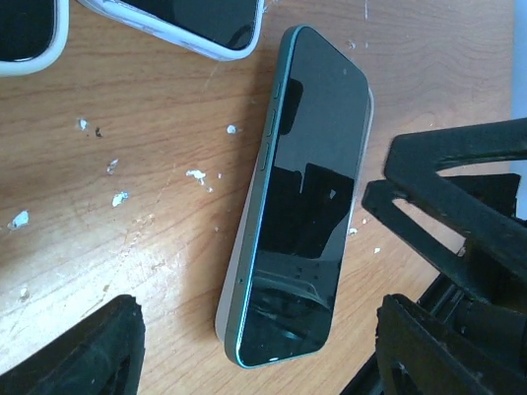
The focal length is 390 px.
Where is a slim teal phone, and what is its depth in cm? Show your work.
Location: (276, 304)
Edge pixels: (263, 364), (337, 50)
Apparent span = √((337 - 263)² + (364 - 50)²) = 323 px
True span ≈ 14.8 cm
Depth = focal length × true span / apparent span = 390 × 14.8 / 323 = 17.9 cm
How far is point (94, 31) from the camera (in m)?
0.119
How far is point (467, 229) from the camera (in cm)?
11.0
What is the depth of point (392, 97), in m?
0.275
